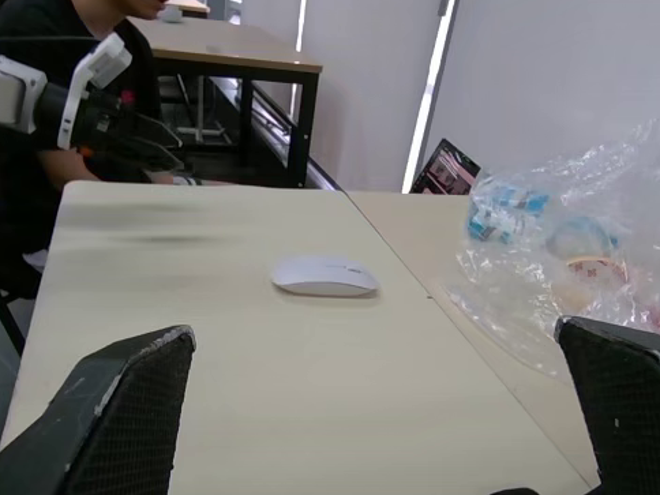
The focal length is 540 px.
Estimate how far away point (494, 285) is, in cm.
57.1
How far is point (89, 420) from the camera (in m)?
0.065
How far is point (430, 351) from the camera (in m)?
0.499
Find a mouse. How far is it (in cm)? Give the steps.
Position in the image: (303, 276)
Opposite edges: (272, 276), (374, 276)
Size in pixels = 374 - 272 = 102 px
Physical size ≈ 11.2 cm
Distance = focal length × physical size / size in pixels = 540 × 11.2 / 102 = 59.3 cm
